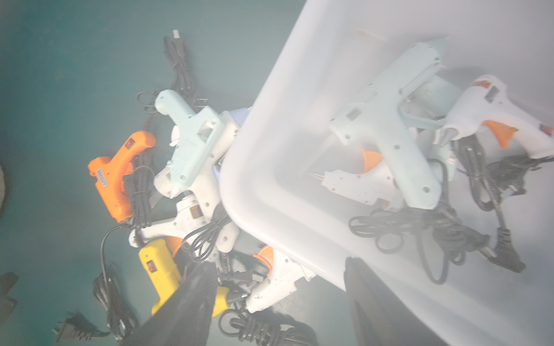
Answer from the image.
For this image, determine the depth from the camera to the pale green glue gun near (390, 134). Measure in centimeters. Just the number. 22.2
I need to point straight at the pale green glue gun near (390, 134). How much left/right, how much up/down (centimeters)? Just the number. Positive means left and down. (-12.4, -1.9)
